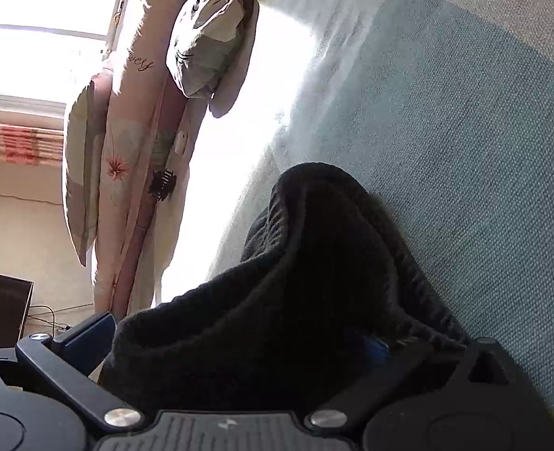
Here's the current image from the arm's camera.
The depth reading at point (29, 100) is 2.239 m.
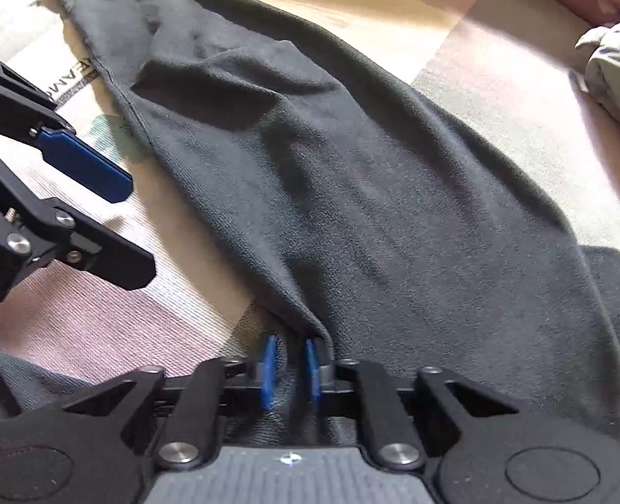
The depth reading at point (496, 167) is 0.209 m.
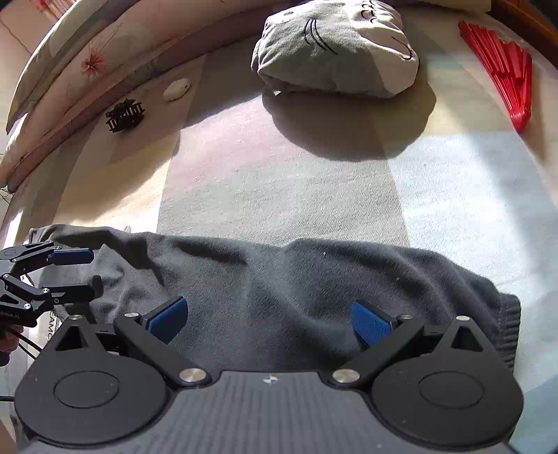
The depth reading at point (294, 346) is 0.163 m.
